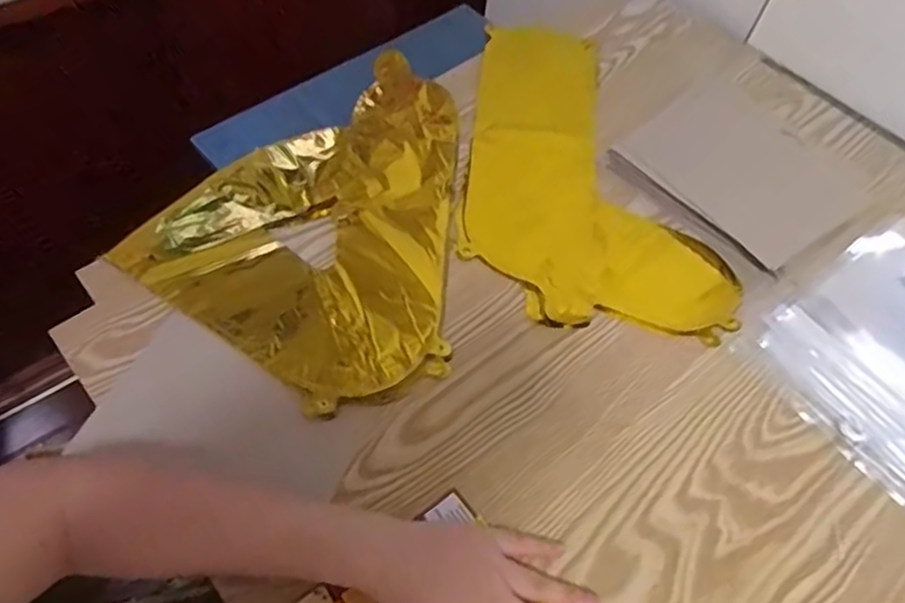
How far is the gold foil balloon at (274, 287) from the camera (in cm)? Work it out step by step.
Endpoints: (156, 295), (446, 90)
Physical size ≈ 32.4 cm
Apparent size = √((446 - 156)² + (295 - 90)²) = 355 px
Focal length ≈ 660 px
Distance = focal length × physical size / apparent size = 660 × 32.4 / 355 = 60.2 cm
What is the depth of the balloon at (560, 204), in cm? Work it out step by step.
Endpoints: (574, 35), (574, 327)
Physical size ≈ 29.0 cm
Apparent size = 327 - 35 = 292 px
Distance = focal length × physical size / apparent size = 660 × 29.0 / 292 = 65.5 cm
